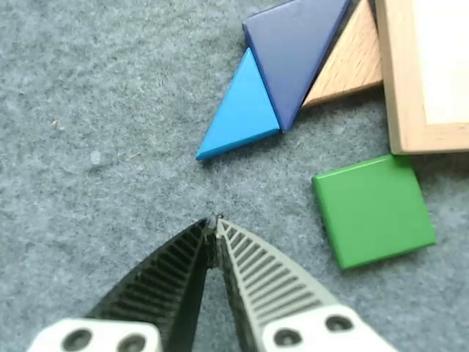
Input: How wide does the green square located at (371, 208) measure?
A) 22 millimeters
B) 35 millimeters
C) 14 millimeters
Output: B
